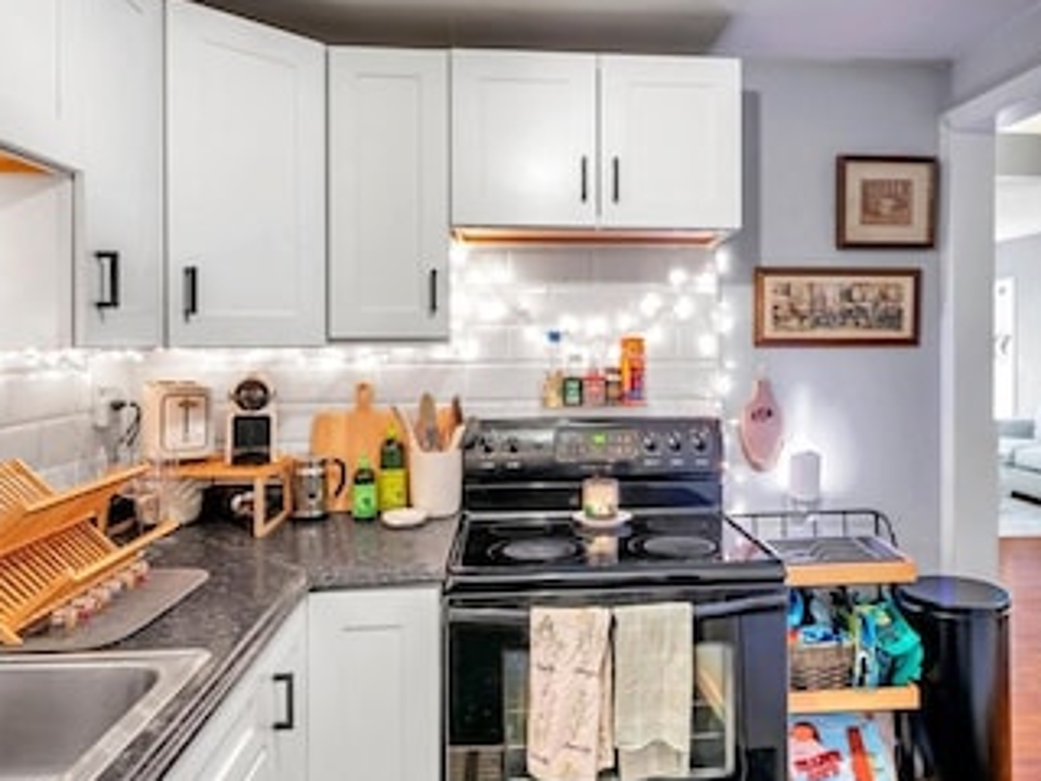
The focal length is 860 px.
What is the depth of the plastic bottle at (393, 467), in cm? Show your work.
Edge pixels: (393, 431), (393, 510)
Actual size ≈ 22.5 cm
Size in the image = 510 - 431 = 79 px
Distance from the camera = focal length * actual size / size in the image = 860 * 22.5 / 79 = 244.9 cm
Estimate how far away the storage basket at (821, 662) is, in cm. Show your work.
Edge pixels: (789, 664), (853, 664)
Actual size ≈ 17.9 cm
Size in the image = 853 - 789 = 64 px
Distance from the camera = focal length * actual size / size in the image = 860 * 17.9 / 64 = 240.5 cm
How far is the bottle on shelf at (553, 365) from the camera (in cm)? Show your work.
Edge pixels: (555, 328), (551, 409)
Actual size ≈ 25.3 cm
Size in the image = sqrt((555 - 551)^2 + (409 - 328)^2) = 81 px
Distance from the camera = focal length * actual size / size in the image = 860 * 25.3 / 81 = 268.6 cm
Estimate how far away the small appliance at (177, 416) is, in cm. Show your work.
Edge pixels: (176, 380), (176, 462)
Actual size ≈ 21.8 cm
Size in the image = 462 - 380 = 82 px
Distance from the camera = focal length * actual size / size in the image = 860 * 21.8 / 82 = 228.6 cm
